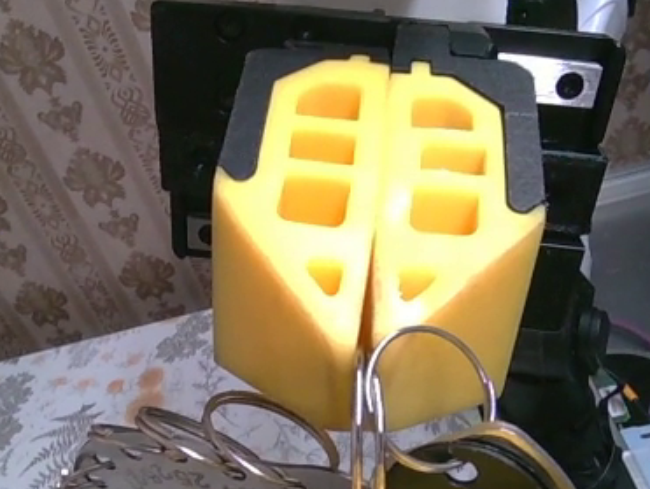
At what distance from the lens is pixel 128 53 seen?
670 millimetres

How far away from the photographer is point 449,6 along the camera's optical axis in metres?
0.153

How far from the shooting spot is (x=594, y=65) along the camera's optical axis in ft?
0.499

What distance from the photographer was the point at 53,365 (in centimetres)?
75.1

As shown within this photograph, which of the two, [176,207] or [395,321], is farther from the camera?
[176,207]

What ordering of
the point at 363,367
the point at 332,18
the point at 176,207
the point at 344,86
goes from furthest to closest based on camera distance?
1. the point at 176,207
2. the point at 332,18
3. the point at 344,86
4. the point at 363,367

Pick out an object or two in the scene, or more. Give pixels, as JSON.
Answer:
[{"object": "keyring", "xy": [430, 388]}]

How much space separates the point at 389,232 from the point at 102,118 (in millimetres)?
662

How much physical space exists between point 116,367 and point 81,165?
0.715ft

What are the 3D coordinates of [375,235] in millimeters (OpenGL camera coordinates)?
(7, 1, -98)

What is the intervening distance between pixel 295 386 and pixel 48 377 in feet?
2.358

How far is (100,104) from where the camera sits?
0.695 metres

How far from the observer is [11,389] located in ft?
2.408

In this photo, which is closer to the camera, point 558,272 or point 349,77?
point 349,77

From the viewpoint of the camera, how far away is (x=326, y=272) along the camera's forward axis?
93mm

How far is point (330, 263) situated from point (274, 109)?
3.5cm

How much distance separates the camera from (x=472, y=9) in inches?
6.03

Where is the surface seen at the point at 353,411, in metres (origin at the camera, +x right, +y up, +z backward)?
(0.004, -0.021, -0.085)
